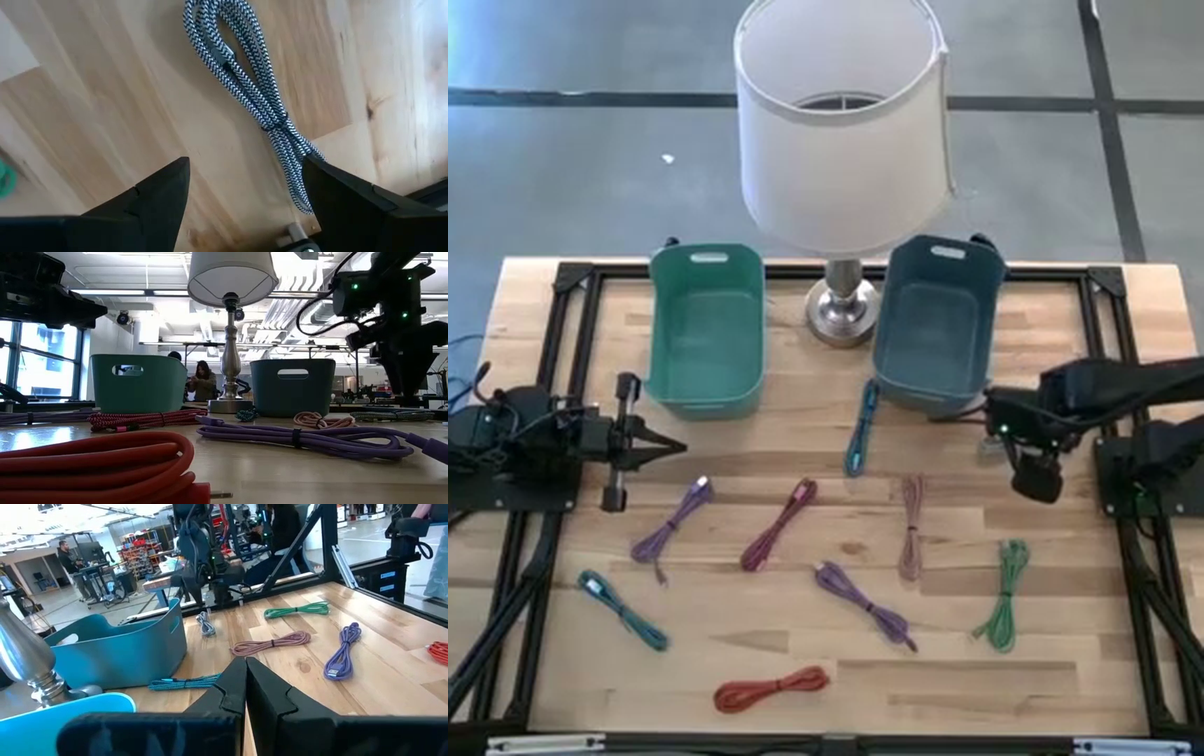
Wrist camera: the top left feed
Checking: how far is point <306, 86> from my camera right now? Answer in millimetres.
154mm.

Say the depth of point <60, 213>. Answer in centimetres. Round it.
16cm.

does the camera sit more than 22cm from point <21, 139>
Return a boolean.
False

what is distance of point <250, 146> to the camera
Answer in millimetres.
164mm.

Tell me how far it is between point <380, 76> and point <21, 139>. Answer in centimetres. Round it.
24cm.

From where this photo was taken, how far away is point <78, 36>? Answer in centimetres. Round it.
12cm.

